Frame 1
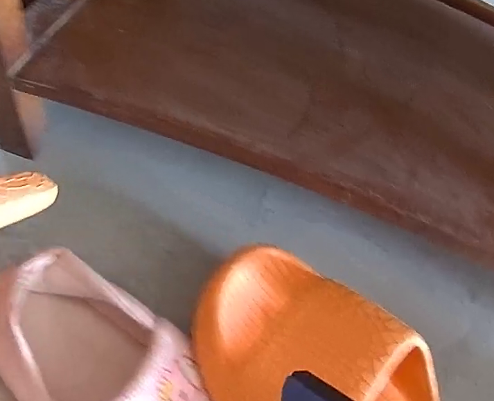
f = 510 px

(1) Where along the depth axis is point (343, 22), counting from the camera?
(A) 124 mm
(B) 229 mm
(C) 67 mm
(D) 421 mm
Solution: D
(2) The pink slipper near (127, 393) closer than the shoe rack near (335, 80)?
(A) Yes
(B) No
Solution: A
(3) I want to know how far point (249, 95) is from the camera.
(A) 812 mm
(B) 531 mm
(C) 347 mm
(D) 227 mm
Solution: C
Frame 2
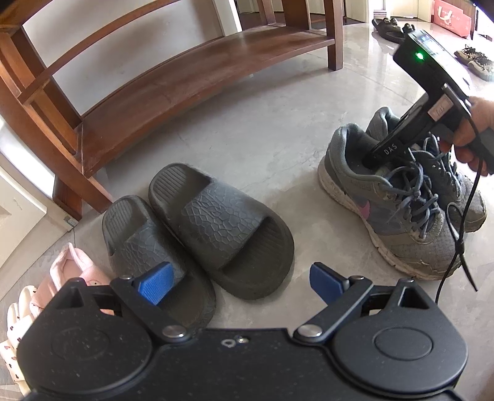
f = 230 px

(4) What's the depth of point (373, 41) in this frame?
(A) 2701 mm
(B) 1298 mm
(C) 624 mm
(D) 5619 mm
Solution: C
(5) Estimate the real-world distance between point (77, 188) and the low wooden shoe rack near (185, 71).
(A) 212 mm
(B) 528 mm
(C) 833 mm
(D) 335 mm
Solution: D
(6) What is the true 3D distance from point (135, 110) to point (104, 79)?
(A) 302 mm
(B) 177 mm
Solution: A
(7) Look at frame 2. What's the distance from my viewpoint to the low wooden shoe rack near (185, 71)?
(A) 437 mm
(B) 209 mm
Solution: A
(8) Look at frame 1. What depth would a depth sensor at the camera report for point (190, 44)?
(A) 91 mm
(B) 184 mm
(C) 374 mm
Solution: C
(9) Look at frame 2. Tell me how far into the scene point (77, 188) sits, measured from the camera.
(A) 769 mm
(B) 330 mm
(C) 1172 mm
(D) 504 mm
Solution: B
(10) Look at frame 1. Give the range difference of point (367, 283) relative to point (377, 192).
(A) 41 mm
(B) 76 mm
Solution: B
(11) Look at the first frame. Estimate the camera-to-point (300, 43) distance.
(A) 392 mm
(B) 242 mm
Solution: A
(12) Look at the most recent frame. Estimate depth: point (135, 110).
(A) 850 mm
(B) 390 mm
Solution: B
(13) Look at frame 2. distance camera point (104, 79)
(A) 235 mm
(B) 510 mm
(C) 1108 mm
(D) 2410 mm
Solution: B
